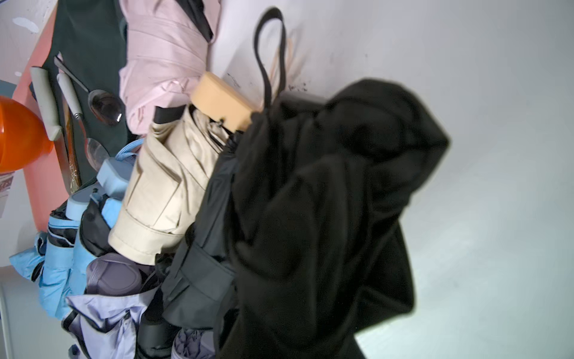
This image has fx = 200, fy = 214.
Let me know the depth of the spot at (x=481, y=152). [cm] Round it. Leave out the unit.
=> 12
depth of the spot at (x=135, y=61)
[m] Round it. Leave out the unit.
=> 0.17
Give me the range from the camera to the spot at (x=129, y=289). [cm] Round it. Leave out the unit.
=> 19
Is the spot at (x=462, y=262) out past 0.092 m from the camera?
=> Yes
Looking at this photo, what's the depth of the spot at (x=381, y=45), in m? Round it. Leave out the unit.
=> 0.14
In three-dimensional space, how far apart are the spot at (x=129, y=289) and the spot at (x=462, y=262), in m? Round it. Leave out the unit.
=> 0.27
